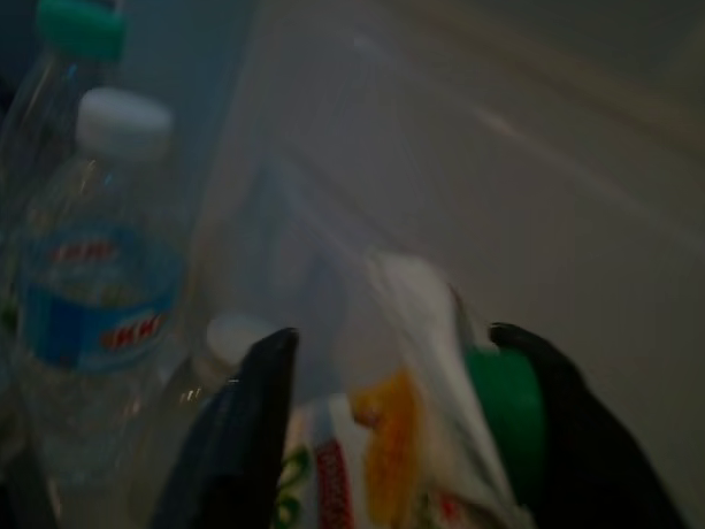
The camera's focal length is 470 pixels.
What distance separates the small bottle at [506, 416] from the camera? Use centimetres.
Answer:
Roughly 7.3 cm.
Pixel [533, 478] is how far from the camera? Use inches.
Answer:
Pixel [533, 478] sits about 2.9 in away.
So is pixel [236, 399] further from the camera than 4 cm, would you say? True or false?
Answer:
True.
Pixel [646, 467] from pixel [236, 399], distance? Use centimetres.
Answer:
Straight line: 6.3 cm.
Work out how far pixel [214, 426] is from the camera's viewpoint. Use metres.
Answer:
Estimated at 0.072 m.
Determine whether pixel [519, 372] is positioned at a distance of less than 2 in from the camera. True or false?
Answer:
False.
